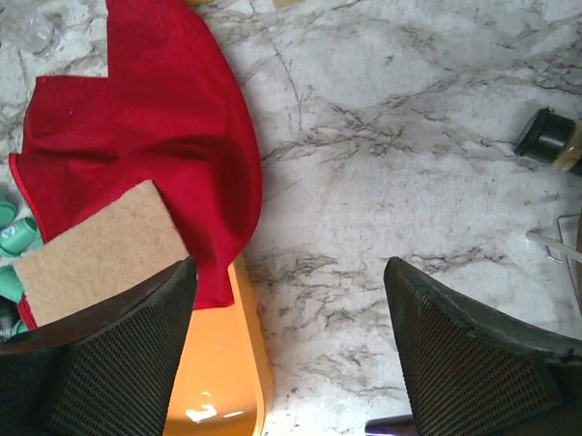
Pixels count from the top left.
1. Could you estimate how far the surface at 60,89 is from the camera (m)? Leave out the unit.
0.47
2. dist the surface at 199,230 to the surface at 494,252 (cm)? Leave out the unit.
25
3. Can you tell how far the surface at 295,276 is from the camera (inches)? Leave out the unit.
14
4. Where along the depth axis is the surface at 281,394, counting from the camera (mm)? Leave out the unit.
339
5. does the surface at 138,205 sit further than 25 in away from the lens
No
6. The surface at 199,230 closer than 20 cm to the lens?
No
